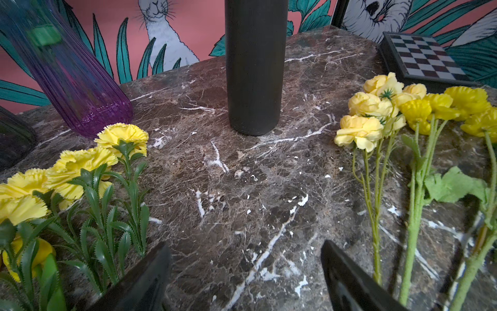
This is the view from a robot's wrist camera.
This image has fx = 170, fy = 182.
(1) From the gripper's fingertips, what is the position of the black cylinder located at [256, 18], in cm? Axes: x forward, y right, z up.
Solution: 10.2, 1.4, 19.0
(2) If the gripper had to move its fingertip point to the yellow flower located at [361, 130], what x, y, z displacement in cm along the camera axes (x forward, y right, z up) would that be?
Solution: 16.4, 17.5, 7.9
